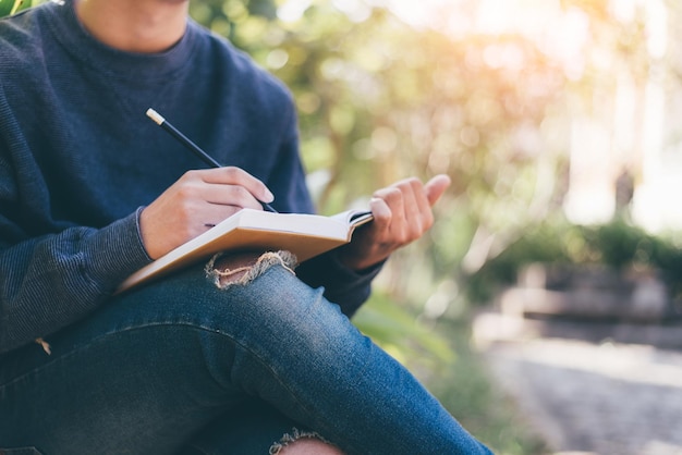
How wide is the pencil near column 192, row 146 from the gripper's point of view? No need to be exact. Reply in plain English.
From the image, the width of the pencil near column 192, row 146 is estimated at 7 mm.
